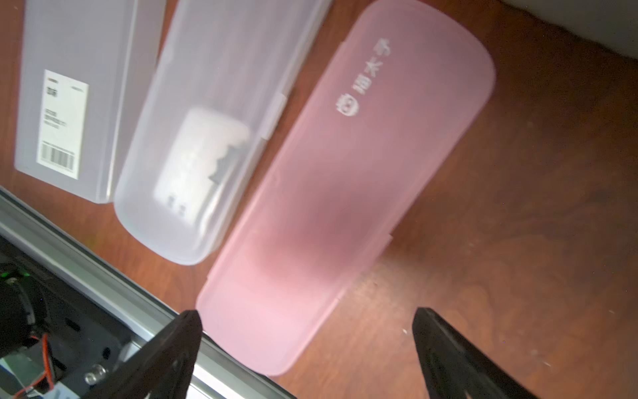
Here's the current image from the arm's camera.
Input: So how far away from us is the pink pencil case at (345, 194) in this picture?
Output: 13.9 centimetres
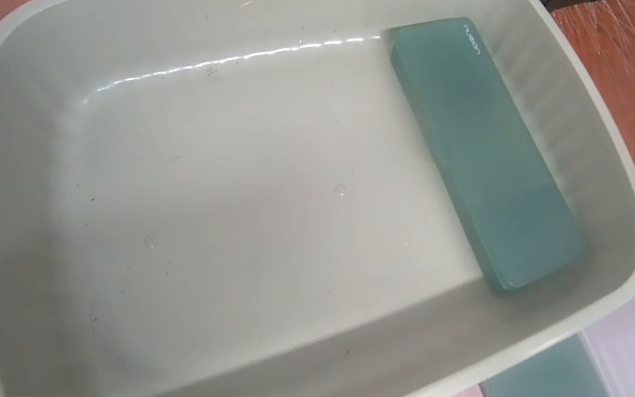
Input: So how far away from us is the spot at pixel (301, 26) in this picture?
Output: 31.1 centimetres
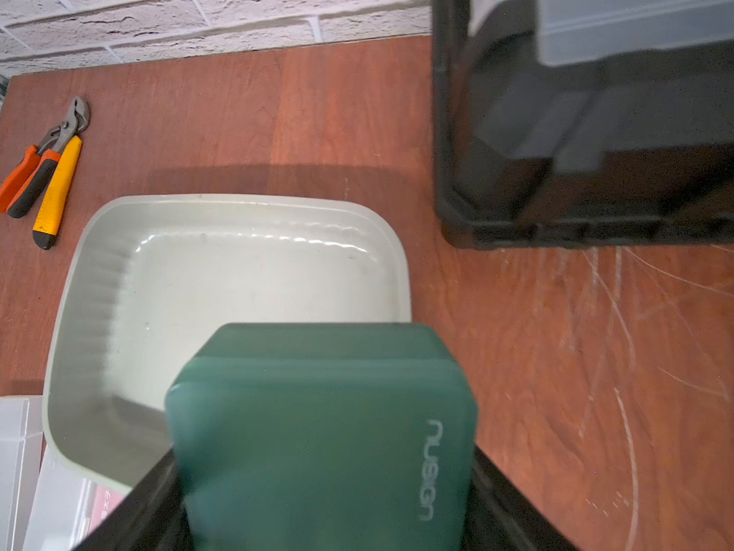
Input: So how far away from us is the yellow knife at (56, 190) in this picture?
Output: 37.9 centimetres
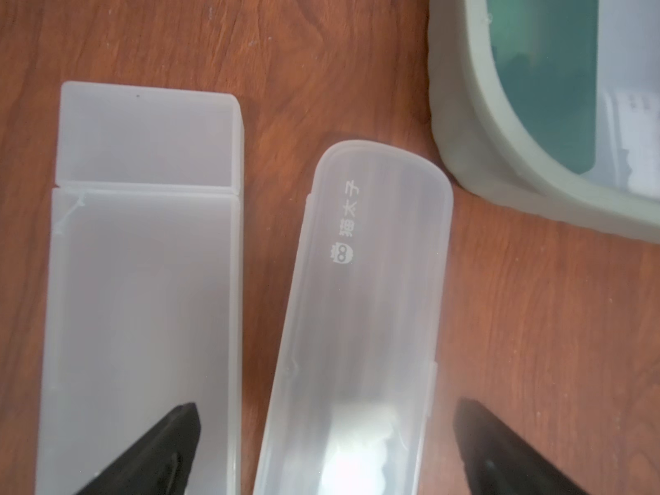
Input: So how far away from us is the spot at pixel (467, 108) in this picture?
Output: 10.7 centimetres
